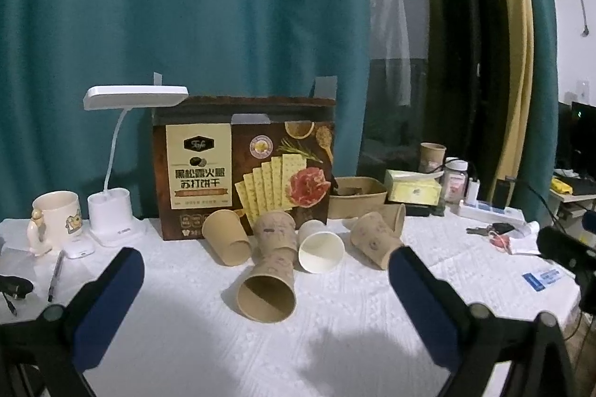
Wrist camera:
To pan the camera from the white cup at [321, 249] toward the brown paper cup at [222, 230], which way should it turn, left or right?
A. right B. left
B. left
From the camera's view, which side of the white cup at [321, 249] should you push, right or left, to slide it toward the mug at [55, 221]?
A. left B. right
B. right
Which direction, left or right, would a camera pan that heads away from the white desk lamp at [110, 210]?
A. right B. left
A. right
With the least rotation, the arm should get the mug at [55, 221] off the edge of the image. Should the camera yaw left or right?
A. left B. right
B. right
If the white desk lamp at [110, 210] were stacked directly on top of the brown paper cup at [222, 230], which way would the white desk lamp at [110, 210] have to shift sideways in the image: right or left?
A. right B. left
A. right
